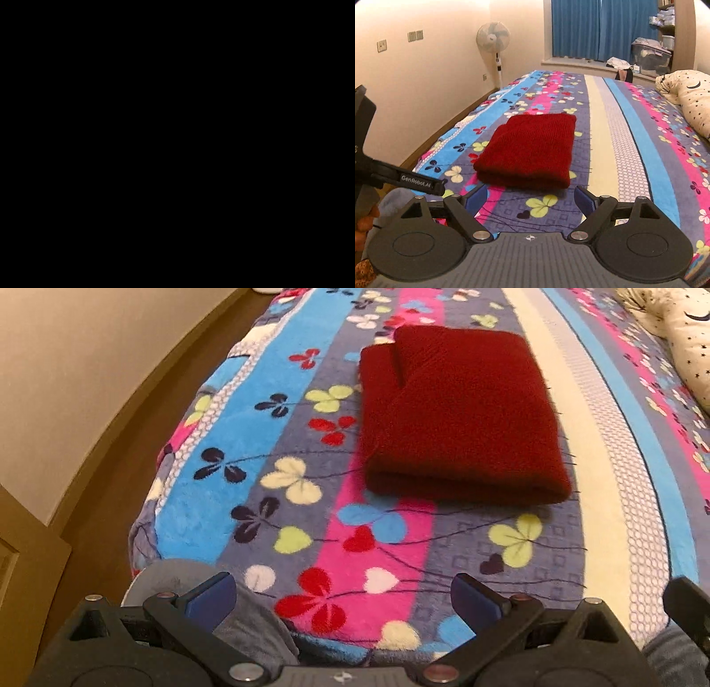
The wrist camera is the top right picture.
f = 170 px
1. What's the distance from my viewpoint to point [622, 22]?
181.9cm
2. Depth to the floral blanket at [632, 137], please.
64.2cm
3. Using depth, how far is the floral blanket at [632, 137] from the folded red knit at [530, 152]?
50.1cm
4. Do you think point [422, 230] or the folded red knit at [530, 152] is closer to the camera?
Point [422, 230]
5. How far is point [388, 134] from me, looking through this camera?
95.7cm
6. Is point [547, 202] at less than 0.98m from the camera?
Yep
